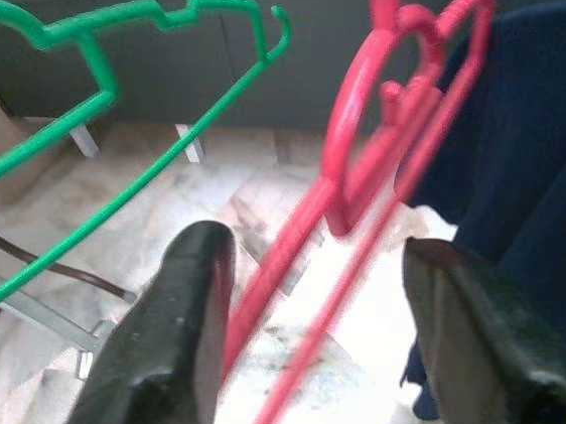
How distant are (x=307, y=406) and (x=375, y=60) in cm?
77.5

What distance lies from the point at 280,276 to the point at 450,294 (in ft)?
0.159

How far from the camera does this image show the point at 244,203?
3.710ft

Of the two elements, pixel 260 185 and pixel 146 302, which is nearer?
pixel 146 302

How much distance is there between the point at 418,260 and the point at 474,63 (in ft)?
0.565

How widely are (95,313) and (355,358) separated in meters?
0.602

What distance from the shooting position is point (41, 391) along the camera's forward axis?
858 mm

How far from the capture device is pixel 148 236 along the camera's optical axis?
43.09 inches

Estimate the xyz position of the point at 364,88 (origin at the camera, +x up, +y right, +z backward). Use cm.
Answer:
(3.5, 2.3, -11.5)

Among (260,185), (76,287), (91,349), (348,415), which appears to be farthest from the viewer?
(260,185)

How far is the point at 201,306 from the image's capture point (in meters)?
0.066

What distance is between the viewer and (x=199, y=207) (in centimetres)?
113.9

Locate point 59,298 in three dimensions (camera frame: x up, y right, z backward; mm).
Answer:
(-212, -547, -997)

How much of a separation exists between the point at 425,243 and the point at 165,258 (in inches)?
2.31

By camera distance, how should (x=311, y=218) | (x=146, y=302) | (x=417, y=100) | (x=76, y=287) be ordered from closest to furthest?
(x=146, y=302), (x=311, y=218), (x=417, y=100), (x=76, y=287)

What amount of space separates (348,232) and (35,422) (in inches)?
37.63

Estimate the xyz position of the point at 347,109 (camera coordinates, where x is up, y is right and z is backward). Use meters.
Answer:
(0.029, 0.018, -0.112)

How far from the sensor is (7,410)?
84.1 centimetres

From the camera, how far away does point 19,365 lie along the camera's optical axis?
0.899 metres

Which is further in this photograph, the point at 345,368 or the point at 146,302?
the point at 345,368

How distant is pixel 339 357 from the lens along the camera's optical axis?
2.710ft

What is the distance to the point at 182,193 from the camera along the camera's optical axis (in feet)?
3.883

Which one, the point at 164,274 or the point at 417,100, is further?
the point at 417,100
